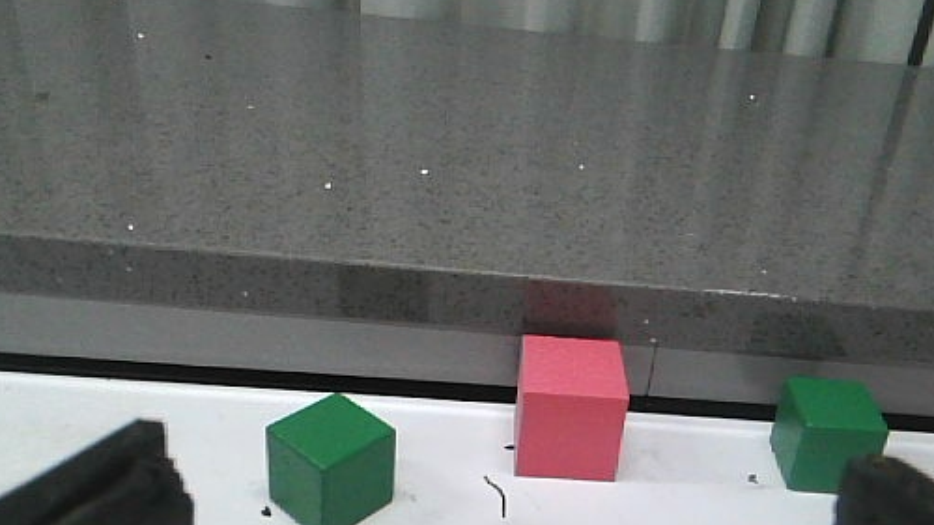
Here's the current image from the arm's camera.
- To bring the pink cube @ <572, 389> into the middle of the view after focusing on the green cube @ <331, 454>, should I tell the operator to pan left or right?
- Right.
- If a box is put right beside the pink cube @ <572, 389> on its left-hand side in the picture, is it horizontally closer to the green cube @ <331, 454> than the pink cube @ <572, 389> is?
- Yes.
